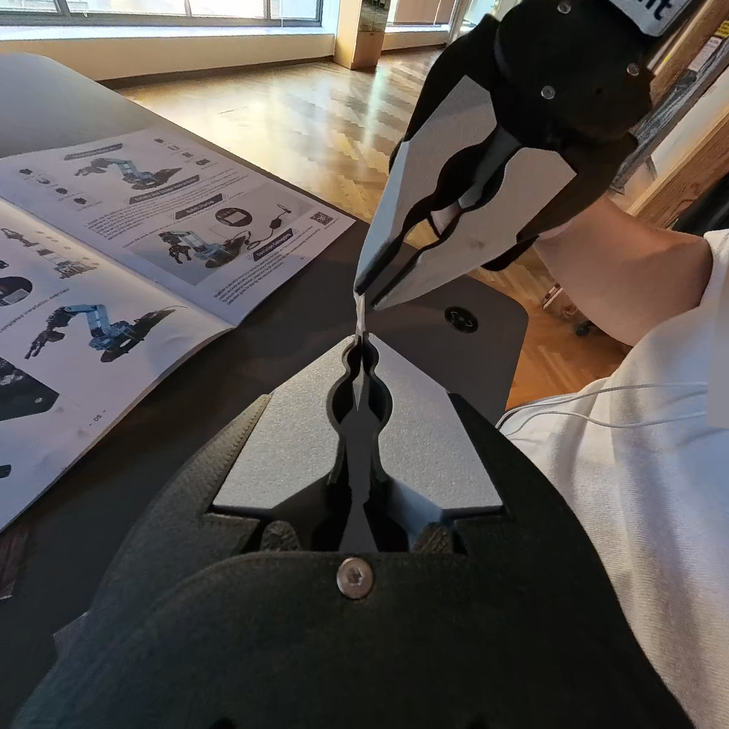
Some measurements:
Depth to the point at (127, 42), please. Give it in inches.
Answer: 101.8 inches
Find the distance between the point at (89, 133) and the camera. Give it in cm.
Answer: 34.5 centimeters
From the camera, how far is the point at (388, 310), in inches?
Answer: 11.4 inches
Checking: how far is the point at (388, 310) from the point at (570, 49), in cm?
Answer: 19.0 centimeters
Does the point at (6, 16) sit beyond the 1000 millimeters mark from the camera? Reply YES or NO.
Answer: YES
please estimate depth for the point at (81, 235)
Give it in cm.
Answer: 25.4 centimeters
